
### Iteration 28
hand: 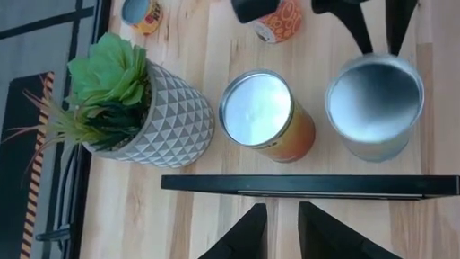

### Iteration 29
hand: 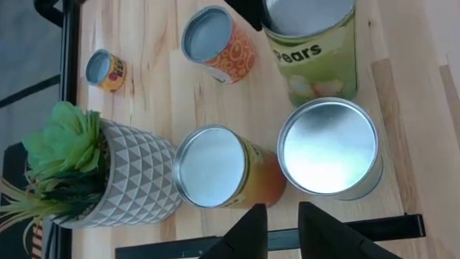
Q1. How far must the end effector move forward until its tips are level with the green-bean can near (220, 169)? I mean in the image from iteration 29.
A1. 4.7 inches.


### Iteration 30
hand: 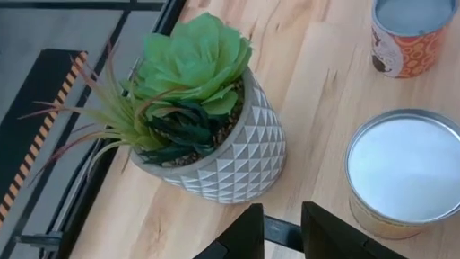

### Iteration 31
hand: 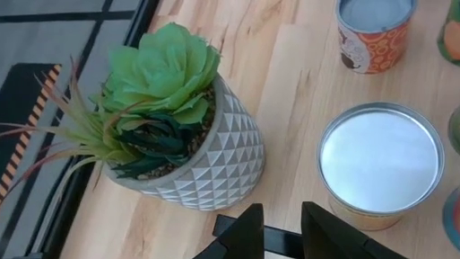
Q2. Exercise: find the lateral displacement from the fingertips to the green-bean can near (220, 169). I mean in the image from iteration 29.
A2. 1.5 inches to the left.


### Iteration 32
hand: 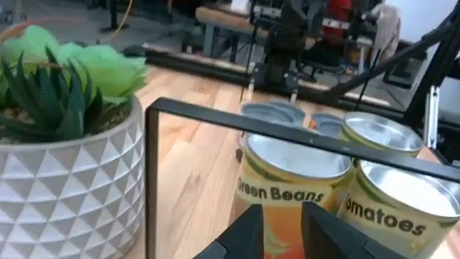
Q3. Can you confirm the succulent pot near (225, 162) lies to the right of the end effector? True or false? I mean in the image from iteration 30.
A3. False.

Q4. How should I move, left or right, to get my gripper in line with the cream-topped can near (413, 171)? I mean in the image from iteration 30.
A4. Right.

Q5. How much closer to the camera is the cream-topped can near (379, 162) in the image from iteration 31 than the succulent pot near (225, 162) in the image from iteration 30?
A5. 2.8 inches.

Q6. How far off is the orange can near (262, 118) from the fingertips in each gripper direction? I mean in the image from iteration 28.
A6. 0.1 inches to the left, 0.3 inches up, 5.8 inches forward.

